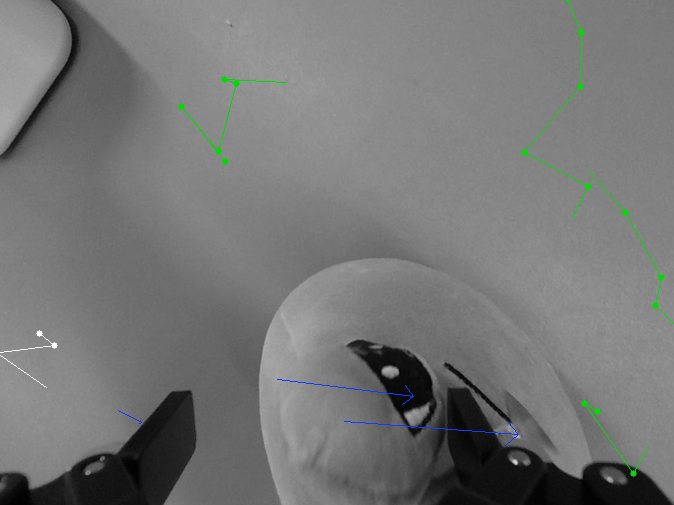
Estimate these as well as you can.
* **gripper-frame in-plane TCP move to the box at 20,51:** Left by 295 millimeters and up by 209 millimeters.
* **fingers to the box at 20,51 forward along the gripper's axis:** 263 millimeters.
